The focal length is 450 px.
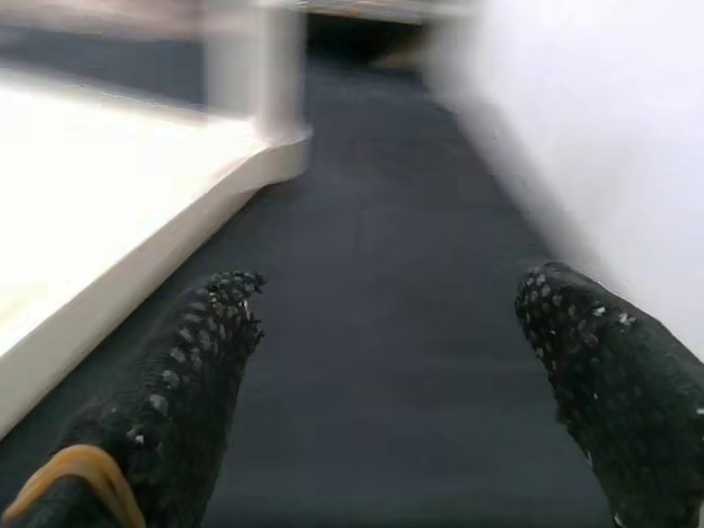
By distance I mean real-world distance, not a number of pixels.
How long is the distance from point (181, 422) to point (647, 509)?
6.7cm

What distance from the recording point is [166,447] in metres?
0.061

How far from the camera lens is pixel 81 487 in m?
0.052

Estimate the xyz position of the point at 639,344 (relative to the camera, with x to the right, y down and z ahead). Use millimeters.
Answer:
(43, 12, 66)

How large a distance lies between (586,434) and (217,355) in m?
0.065

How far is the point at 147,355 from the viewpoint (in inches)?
2.58

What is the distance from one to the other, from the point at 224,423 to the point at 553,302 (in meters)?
0.064

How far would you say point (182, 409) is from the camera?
0.065 metres

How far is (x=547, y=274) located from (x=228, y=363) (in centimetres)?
6.6

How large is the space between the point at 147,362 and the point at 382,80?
83.3cm

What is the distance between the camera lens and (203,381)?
72 mm

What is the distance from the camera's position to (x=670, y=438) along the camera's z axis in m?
0.062

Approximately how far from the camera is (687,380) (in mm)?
61

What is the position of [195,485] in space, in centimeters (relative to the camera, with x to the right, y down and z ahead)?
(-2.3, 3.3, 6.7)

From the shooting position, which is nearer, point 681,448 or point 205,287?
point 681,448

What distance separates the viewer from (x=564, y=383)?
0.274ft

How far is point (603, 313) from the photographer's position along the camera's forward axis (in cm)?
7.4

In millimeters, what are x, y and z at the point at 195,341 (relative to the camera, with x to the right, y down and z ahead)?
(-25, 12, 72)
